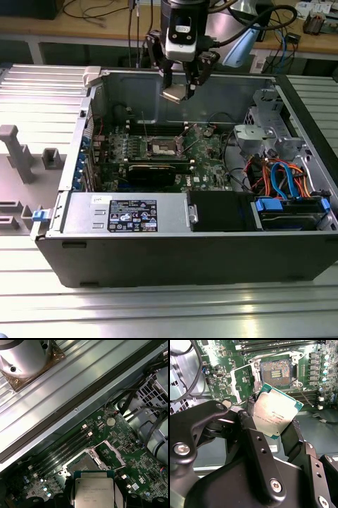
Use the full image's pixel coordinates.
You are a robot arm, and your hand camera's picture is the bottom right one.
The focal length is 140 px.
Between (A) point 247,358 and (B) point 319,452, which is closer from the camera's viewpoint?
(B) point 319,452

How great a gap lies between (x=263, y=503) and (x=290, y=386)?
0.264 m

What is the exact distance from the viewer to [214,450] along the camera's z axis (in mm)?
255

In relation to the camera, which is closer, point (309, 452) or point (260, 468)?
point (260, 468)

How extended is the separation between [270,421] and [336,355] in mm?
208

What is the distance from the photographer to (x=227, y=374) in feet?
0.935

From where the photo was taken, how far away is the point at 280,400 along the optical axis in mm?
138

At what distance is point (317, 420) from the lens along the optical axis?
11.43 inches

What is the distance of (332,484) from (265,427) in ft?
0.262

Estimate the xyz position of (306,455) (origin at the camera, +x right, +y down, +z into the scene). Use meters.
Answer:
(0.038, 0.023, 0.101)

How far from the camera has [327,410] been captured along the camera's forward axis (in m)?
0.307

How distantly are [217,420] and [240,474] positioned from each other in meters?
0.048

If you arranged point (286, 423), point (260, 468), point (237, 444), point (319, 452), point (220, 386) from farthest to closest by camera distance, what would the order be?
point (220, 386) > point (319, 452) > point (286, 423) > point (237, 444) > point (260, 468)

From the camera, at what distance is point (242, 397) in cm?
31.1

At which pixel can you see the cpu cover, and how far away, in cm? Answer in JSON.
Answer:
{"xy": [257, 374], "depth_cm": 27.4}

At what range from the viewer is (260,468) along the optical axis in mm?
67

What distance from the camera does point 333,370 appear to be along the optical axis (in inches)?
10.46

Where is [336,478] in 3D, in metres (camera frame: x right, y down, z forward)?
(0.057, 0.038, 0.095)
